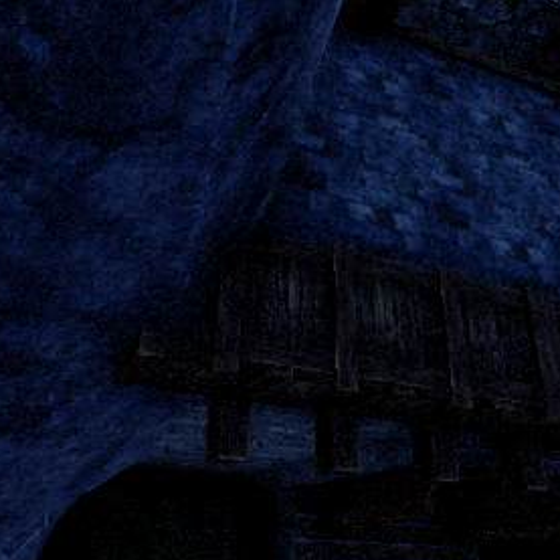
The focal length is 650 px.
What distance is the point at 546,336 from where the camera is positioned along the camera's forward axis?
5796mm

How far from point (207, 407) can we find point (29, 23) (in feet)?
13.8

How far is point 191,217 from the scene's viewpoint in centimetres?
387

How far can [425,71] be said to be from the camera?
656 cm

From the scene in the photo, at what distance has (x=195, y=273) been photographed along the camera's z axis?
442 centimetres

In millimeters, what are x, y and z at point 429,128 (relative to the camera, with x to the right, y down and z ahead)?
(1475, -1520, 6265)

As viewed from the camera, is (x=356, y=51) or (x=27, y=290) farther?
(x=356, y=51)

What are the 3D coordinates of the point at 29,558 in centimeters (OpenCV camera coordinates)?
(-265, 288, 727)

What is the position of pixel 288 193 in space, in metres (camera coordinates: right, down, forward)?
(0.06, -0.73, 5.25)

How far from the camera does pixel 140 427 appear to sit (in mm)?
5777

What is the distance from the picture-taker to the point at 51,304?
12.7 feet

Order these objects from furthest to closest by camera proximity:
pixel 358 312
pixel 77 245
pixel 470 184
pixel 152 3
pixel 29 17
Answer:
pixel 470 184
pixel 358 312
pixel 77 245
pixel 152 3
pixel 29 17

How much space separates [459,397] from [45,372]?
305 cm

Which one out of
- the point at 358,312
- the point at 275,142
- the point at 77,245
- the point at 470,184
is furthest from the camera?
the point at 470,184

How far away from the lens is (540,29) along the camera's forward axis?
35.4ft

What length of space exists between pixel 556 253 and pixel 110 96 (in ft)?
16.3

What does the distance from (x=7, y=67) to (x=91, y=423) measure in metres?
3.35

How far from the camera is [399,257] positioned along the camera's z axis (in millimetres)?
5509

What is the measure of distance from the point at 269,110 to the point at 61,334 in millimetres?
1926

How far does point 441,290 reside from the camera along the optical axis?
5487 mm

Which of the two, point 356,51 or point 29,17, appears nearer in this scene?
point 29,17

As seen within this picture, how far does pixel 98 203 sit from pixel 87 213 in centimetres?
8

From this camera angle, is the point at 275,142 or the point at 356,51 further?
the point at 356,51
